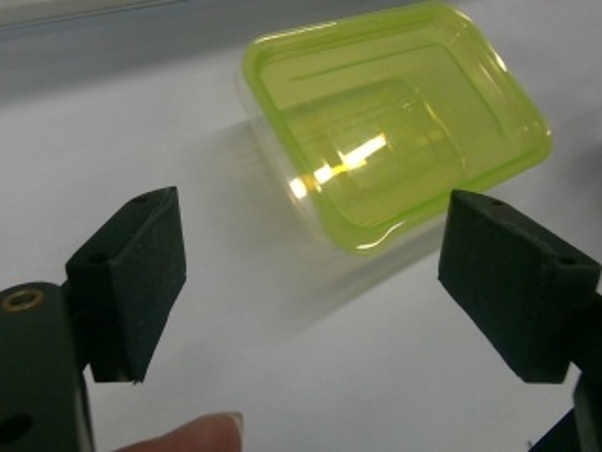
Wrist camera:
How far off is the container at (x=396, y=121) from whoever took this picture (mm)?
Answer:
Around 256 mm.
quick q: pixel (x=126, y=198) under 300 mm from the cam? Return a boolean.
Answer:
True
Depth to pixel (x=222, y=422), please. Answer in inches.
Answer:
Around 6.6 in.
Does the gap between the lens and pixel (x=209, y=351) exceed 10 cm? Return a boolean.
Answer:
True
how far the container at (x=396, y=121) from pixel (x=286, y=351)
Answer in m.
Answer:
Around 0.154 m.
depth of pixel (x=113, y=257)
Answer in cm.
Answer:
Around 7.1 cm.
